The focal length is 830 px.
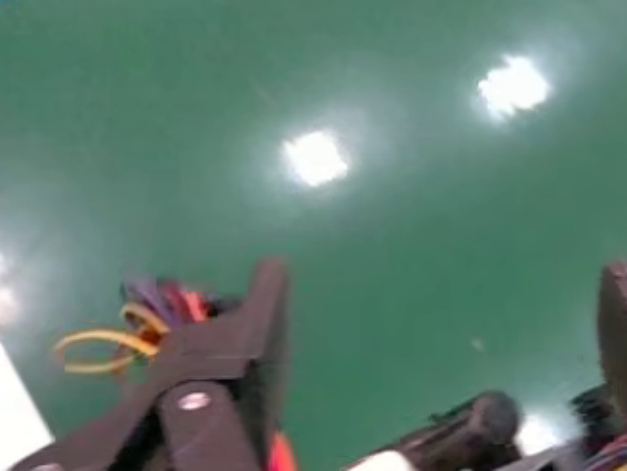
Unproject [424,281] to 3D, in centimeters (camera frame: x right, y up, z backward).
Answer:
(24.2, -10.0, -178.0)

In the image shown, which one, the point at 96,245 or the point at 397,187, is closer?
the point at 96,245

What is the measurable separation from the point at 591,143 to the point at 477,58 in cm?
42.6

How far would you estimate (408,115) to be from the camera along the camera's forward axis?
1.990 metres

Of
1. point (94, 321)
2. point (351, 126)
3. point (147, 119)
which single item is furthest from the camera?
point (351, 126)

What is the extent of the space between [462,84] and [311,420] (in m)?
1.049

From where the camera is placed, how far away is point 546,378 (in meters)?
1.827

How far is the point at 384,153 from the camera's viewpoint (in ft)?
6.196

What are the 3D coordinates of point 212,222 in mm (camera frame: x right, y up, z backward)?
(-184, 23, -1582)

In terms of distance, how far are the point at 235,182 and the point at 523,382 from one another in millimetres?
758

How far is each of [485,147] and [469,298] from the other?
453 millimetres

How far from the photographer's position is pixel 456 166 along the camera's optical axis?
1996 millimetres

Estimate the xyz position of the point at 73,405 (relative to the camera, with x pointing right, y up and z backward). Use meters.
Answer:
(-0.364, -0.262, -1.303)

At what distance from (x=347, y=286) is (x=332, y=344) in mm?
136

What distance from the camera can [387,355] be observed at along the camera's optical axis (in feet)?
5.386

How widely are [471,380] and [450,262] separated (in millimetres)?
276

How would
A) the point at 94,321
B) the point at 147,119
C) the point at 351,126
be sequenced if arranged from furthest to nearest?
the point at 351,126 → the point at 147,119 → the point at 94,321

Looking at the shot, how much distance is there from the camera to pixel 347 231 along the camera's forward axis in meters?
1.737

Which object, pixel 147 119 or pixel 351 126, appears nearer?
pixel 147 119

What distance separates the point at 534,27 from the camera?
2434 mm

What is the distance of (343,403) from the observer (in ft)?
5.060

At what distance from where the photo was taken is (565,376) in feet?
6.101

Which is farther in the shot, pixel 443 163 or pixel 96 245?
pixel 443 163
